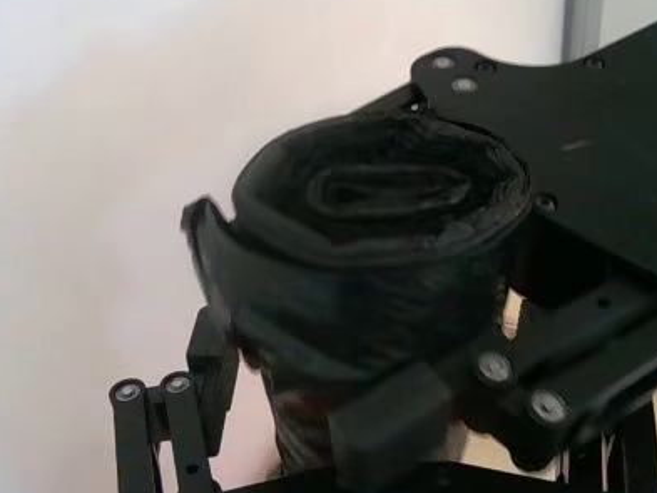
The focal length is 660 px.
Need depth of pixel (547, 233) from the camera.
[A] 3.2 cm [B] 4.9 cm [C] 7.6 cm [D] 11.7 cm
[D]
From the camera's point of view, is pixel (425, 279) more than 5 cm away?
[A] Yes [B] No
[A]
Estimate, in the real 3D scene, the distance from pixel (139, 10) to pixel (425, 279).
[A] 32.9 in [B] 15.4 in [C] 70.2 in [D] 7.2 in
[D]
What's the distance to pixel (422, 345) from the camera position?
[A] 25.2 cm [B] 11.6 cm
[B]
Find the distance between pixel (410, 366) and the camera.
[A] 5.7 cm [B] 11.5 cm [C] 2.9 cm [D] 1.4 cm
[B]
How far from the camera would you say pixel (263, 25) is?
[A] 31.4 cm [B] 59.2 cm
[A]
